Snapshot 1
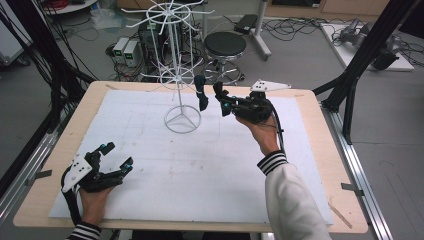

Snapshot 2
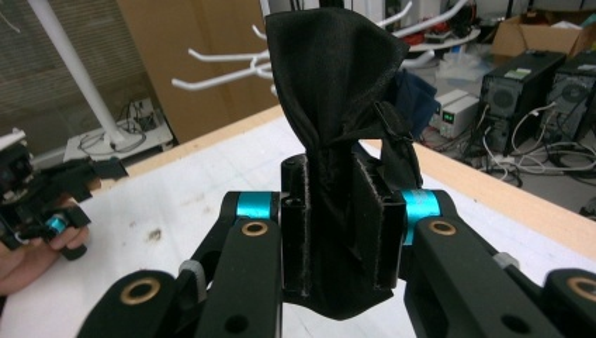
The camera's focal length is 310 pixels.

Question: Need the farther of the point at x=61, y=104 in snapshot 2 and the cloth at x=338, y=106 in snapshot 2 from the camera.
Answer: The point at x=61, y=104 in snapshot 2

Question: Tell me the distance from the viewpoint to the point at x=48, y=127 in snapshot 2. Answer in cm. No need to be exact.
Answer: ~225 centimetres

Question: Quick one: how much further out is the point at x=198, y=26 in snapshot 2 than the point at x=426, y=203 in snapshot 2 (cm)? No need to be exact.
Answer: ~162 centimetres

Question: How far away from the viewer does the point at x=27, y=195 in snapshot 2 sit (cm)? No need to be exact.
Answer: ~32 centimetres

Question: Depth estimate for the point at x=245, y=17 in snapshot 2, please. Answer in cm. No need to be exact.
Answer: ~181 centimetres

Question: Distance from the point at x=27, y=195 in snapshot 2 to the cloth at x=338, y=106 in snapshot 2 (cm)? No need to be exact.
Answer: ~39 centimetres

